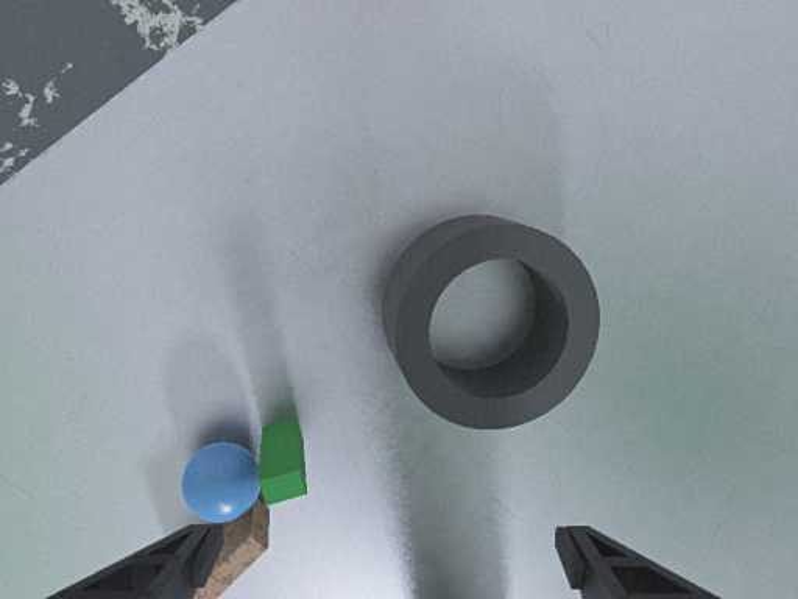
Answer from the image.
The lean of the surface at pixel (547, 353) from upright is 0 degrees.
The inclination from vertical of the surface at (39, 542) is 90 degrees.
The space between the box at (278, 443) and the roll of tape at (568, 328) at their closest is 6.7 cm.
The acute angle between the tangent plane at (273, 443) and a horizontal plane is 90 degrees.
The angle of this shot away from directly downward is 16 degrees.
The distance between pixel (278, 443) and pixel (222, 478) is 3.4 cm.
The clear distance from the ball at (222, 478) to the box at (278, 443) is 0.5 cm.
